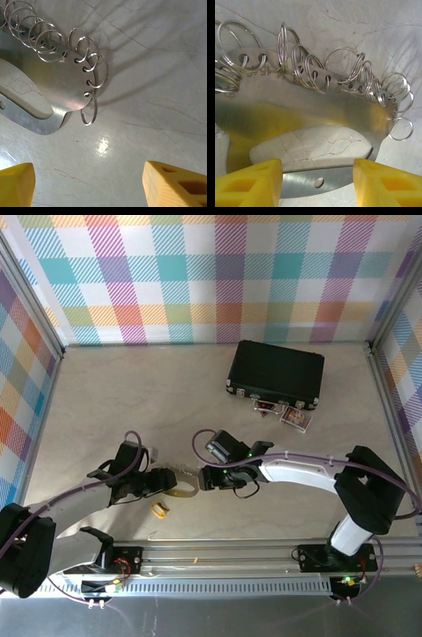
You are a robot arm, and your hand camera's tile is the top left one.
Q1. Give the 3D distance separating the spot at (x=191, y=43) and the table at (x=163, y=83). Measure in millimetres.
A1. 26

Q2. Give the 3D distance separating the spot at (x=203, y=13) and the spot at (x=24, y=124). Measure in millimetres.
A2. 152

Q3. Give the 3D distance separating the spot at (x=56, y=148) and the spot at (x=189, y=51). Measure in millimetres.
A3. 119

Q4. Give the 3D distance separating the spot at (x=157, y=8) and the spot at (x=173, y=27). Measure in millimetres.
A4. 14

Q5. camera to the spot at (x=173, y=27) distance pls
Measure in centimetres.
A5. 10.7

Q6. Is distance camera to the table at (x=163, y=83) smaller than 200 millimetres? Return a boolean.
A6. True

